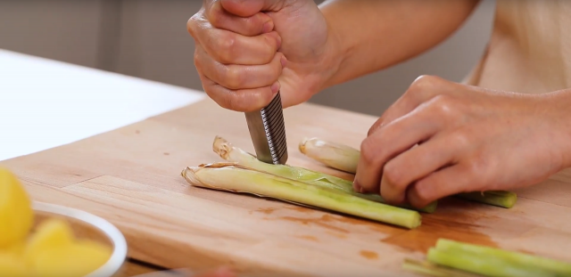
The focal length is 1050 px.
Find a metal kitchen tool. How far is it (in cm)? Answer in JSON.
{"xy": [268, 132], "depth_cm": 79.0}
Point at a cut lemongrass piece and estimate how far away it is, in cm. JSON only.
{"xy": [295, 193], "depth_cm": 70.9}
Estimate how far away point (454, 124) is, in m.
0.679
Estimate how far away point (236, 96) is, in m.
0.790
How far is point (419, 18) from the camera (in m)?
1.027
